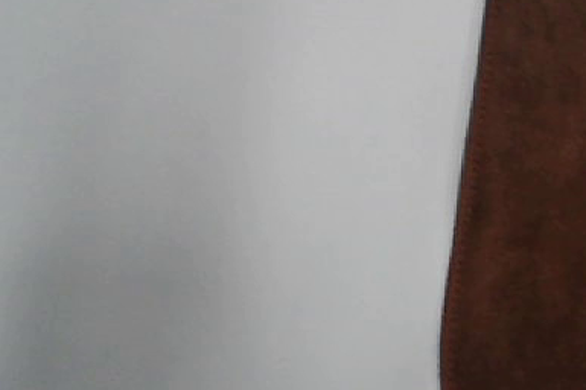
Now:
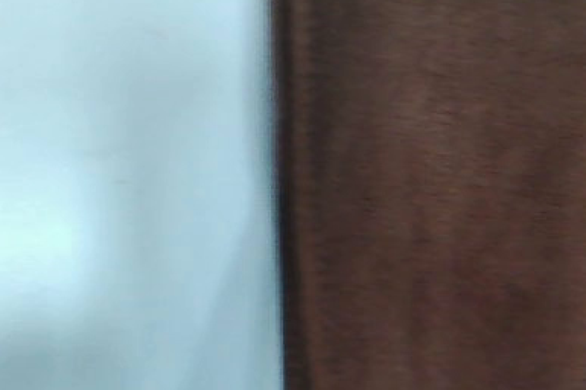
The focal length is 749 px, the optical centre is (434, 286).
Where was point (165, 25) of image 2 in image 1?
out of view
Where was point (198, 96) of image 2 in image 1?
out of view
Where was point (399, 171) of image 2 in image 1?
out of view
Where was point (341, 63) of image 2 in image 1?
out of view
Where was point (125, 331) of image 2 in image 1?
out of view
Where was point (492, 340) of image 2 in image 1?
out of view
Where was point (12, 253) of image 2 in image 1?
out of view
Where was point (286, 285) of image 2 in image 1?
out of view
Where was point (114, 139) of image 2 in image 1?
out of view
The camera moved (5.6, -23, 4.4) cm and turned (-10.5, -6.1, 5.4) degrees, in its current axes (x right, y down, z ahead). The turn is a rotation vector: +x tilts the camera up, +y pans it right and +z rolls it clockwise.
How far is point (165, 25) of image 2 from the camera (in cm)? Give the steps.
Same point in image 1: out of view, so can't triangulate
Depth by eye ≈ 15.6 cm
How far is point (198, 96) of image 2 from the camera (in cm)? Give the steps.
Same point in image 1: out of view, so can't triangulate
Depth by eye ≈ 16.0 cm
